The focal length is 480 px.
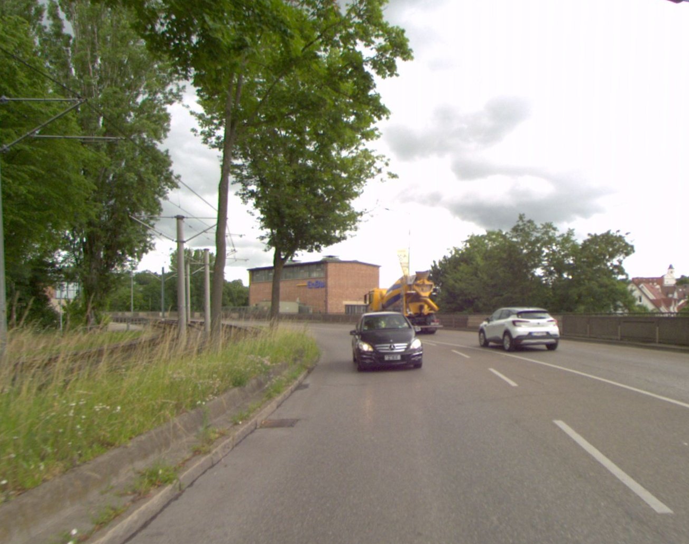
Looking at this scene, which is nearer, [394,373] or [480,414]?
[480,414]

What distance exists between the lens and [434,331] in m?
28.6

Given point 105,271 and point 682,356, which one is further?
point 105,271

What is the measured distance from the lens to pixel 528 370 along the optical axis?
1195 cm

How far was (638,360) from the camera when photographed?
12.6 metres

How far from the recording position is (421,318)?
2762 centimetres

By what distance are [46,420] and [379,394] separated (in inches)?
247

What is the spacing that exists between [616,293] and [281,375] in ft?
81.1

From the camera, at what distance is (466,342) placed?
22.6 m

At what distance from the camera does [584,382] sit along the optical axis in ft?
31.7

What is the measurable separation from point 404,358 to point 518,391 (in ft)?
11.6

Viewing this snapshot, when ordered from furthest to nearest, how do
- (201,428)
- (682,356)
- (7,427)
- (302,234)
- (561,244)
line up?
(561,244), (302,234), (682,356), (201,428), (7,427)

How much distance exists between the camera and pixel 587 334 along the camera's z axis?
18749mm

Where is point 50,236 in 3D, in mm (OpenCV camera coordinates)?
(-15128, -1702, 27992)

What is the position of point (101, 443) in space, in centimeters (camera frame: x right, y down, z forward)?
(-212, 154, 451)

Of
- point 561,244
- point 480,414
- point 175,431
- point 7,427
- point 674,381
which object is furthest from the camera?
point 561,244

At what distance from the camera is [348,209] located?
18.0 metres

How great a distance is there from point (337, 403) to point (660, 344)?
11.8 m

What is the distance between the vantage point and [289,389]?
9514 mm

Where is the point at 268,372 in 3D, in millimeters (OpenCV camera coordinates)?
(-1387, 1944, 9425)

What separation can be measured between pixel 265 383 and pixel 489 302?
100.0 ft

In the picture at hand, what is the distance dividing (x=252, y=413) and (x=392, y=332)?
654 centimetres
